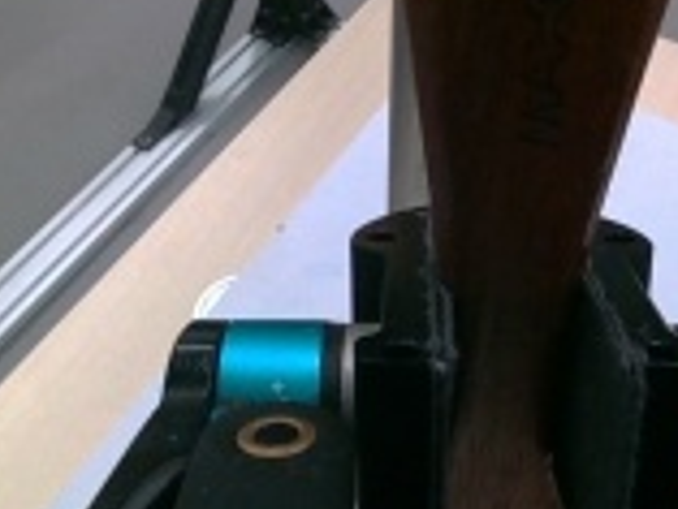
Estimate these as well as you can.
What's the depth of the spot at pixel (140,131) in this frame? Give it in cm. 145.8 centimeters.
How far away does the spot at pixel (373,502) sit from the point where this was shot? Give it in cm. 8.0 centimeters.
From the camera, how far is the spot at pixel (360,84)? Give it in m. 0.620 meters.
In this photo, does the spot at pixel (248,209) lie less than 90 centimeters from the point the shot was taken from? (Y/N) Y.
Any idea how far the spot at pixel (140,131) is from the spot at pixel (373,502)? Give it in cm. 142.7 centimeters.
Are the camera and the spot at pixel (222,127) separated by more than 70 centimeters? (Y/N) Y.
